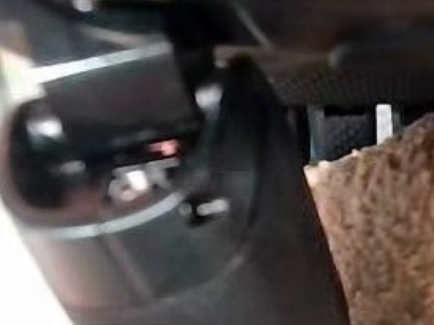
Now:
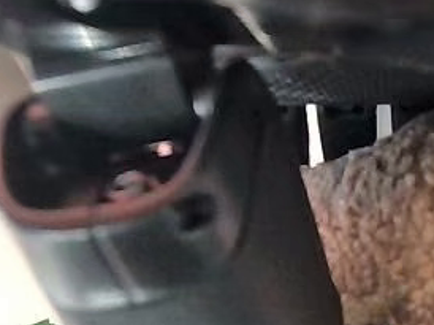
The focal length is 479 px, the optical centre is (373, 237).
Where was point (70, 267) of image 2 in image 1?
on the gripper
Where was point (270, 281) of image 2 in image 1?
on the gripper
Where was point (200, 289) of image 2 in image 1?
on the gripper
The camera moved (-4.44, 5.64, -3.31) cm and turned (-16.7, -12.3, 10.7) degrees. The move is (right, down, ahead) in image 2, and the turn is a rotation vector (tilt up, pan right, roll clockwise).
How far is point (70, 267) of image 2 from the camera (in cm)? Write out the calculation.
Match in image 1: it moves with the camera, so can't triangulate
Depth ≈ 5.3 cm
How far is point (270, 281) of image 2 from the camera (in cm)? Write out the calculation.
Match in image 1: it moves with the camera, so can't triangulate
Depth ≈ 6.5 cm
